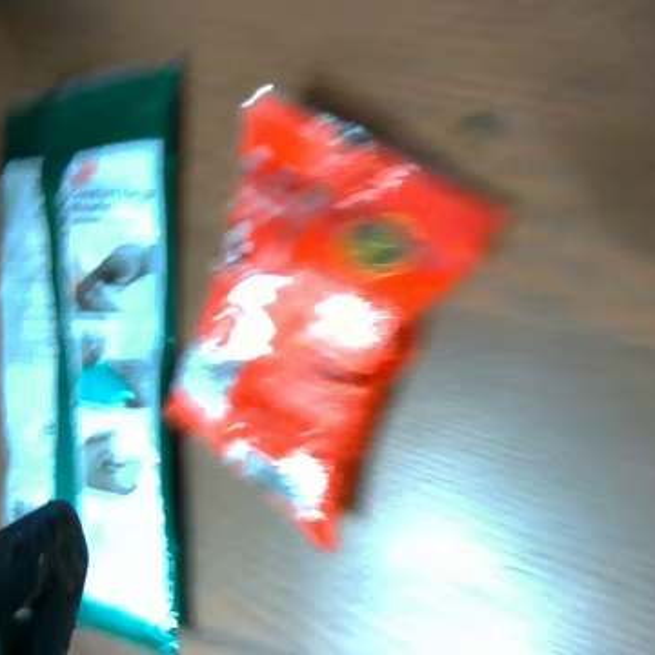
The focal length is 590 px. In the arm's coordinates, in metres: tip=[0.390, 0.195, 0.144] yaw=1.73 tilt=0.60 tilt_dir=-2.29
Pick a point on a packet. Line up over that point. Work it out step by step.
Packet: pixel (355, 235)
Where the gripper would land: (524, 420)
Error right in the image ≈ -0.059 m
Error up in the image ≈ 0.072 m
Image right, in the arm's axes = (cos(yaw), sin(yaw)) = (cos(1.73), sin(1.73)) = (-0.159, 0.987)
Image up, in the arm's axes = (-sin(yaw), cos(yaw)) = (-0.987, -0.159)
Move = error right × image right + error up × image up = -0.059 × (-0.159, 0.987) + 0.072 × (-0.987, -0.159) = (-0.062, -0.070) m
Goal = tip + move = (0.390, 0.195) + (-0.062, -0.070) = (0.328, 0.125) m
Length of the move = √((-0.062)² + (-0.070)²) = 0.094 m
Lined up to begin with (within 0.02 m)? 0.094 ≥ 0.02, so no
